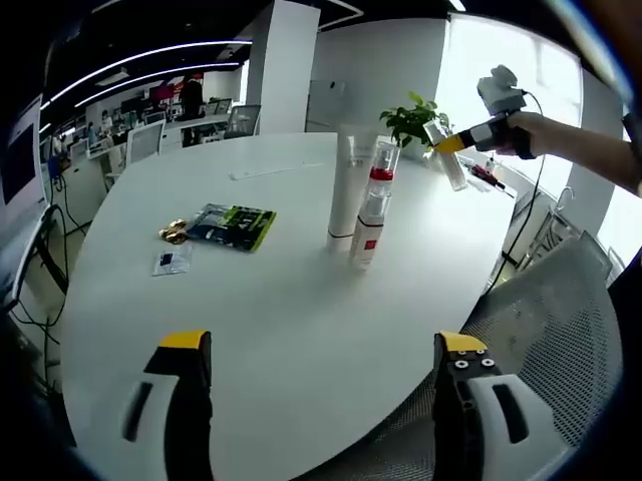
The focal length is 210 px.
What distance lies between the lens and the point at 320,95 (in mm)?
3069

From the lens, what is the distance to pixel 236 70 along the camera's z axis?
3.858 meters

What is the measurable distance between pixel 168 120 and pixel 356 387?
4.594 m

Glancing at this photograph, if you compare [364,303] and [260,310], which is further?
[364,303]

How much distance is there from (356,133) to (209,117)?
2.905 m

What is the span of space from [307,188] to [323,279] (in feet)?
0.924

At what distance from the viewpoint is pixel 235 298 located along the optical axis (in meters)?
0.235

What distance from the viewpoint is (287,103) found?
2463 mm

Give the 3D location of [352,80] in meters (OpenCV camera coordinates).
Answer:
(0.422, -2.448, 2.545)

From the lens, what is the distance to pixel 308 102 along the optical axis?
3243mm

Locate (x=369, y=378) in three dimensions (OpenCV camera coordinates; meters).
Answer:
(0.045, 0.138, 0.177)

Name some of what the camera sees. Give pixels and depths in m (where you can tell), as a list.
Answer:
- plant (411, 117): 0.841 m
- white tube (349, 185): 0.256 m
- white bench (271, 301): 0.241 m
- clear bottle (448, 158)
- green-black packet (234, 225): 0.342 m
- red-labelled spray bottle (372, 206): 0.237 m

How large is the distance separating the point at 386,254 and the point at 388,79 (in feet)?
9.632

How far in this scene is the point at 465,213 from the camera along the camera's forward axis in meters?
0.529

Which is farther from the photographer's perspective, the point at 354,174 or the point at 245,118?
the point at 245,118

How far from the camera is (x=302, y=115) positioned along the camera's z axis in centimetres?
271.8

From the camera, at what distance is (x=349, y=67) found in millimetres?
2470

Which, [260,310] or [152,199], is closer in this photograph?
[260,310]
